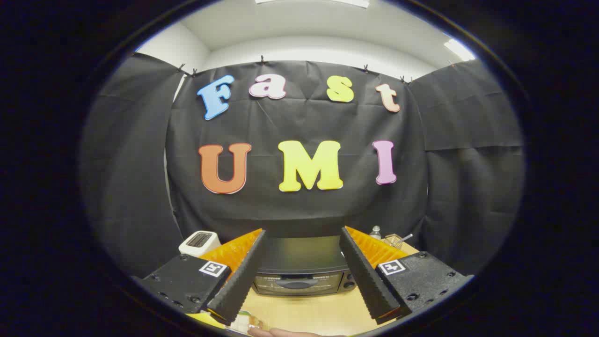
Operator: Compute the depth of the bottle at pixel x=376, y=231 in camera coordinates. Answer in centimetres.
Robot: 53.6 cm
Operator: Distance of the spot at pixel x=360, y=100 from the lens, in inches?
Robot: 34.8 in
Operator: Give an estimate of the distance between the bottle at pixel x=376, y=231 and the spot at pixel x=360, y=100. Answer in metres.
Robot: 0.919 m
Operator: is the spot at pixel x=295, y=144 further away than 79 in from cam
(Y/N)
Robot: N
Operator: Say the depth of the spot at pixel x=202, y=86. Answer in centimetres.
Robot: 73.5 cm
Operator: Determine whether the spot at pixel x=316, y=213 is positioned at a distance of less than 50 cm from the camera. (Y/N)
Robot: N
